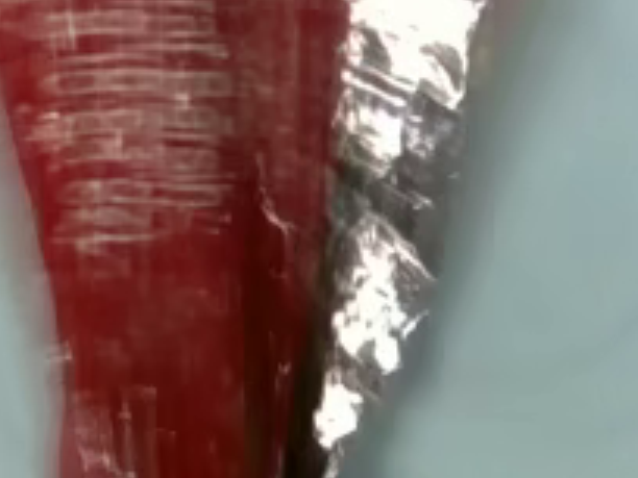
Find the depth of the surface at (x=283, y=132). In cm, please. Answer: Maybe 8.1 centimetres.
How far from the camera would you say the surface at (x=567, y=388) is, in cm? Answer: I'd estimate 9.8 centimetres.
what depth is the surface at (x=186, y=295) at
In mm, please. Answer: Estimated at 78 millimetres.
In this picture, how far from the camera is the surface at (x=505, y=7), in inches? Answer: Depth: 3.4 inches.
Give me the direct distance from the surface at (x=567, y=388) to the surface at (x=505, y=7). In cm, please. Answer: It comes to 3.6 centimetres.
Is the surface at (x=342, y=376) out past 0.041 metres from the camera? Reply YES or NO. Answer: YES.
